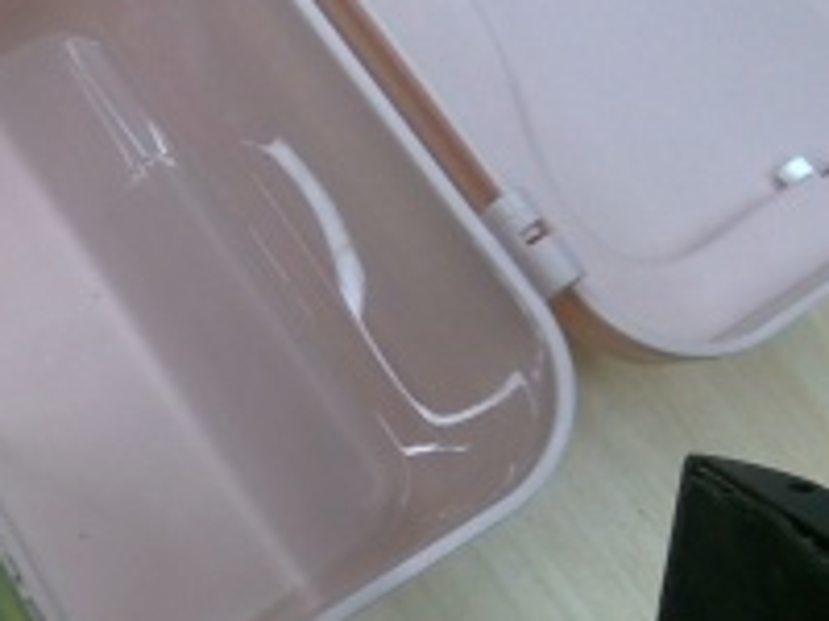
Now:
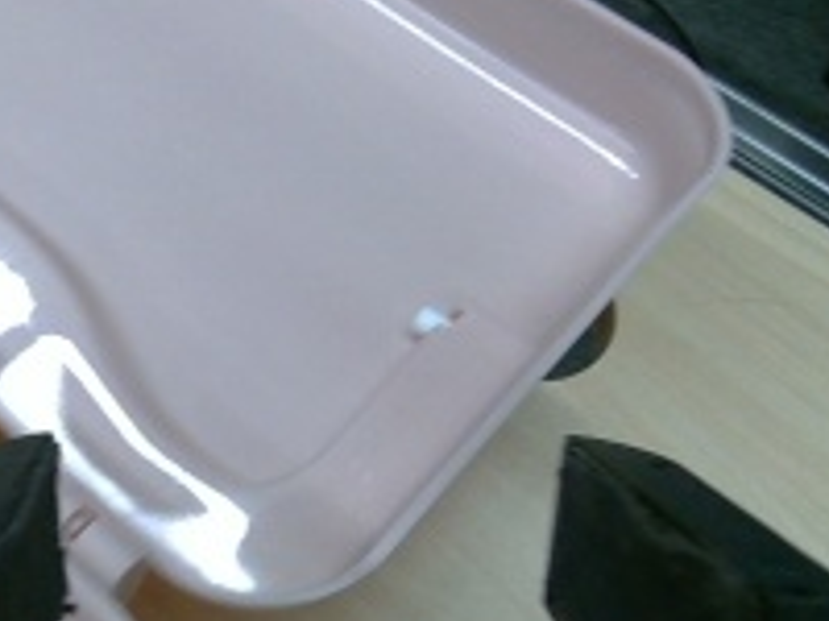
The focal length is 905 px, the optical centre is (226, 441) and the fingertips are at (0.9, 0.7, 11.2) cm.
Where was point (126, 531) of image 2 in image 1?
[569, 253]
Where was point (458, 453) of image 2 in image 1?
[819, 287]
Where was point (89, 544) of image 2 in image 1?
[546, 250]
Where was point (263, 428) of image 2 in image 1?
[632, 218]
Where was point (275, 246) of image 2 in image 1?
[668, 68]
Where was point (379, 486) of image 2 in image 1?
[729, 297]
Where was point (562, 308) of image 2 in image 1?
out of view
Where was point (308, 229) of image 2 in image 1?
[700, 62]
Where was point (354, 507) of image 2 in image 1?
[711, 301]
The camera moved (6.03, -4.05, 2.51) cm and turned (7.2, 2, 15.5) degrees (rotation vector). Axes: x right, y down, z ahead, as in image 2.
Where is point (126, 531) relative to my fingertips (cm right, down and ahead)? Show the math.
Same point in image 1: (569, 253)
Lens distortion: small
Corrected for the turn = (569, 253) rotated by (-7.2, -2, -15.5) degrees = (481, 292)
Disparity in x = 481 - 126 = 355 px
Pixels from centre = 481 - 226 = 255 px
Depth = (focal length * move right - pixels from centre * move ahead) / disparity = (905 * 6.03 - 255 * 2.51) / 355 = (5457.15 - 640.05) / 355 = 4817.1 / 355 = 13.6 cm
Right of the camera = (x - centre x) * depth / focal length = (126 - 226) * 13.6 / 905 = -1.5 cm
Down from the camera = (y - centre y) * depth / focal length = (531 - 441) * 13.6 / 905 = 1.4 cm
From the fingertips = (right, down, depth) - fingertips = (-1.5, 1.4, 13.6) - (0.9, 0.7, 11.2) = (-2.4, 0.7, 2.4) cm
Is that point where the fingertips would close? no
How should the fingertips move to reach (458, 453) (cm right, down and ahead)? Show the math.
Same point in image 1: (819, 287)
Lens distortion: small
Corrected for the turn = (819, 287) rotated by (-7.2, -2, -15.5) degrees = (718, 261)
Disparity in x = 718 - 458 = 260 px
Pixels from centre = 718 - 226 = 492 px
Depth = (focal length * move right - pixels from centre * move ahead) / disparity = (905 * 6.03 - 492 * 2.51) / 260 = (5457.15 - 1234.92) / 260 = 4222.23 / 260 = 16.2 cm
Right of the camera = (x - centre x) * depth / focal length = (458 - 226) * 16.2 / 905 = 4.2 cm
Down from the camera = (y - centre y) * depth / focal length = (453 - 441) * 16.2 / 905 = 0.2 cm
From the fingertips = (right, down, depth) - fingertips = (4.2, 0.2, 16.2) - (0.9, 0.7, 11.2) = (3.3, -0.5, 5.0) cm
Is that point where the fingertips would close? no
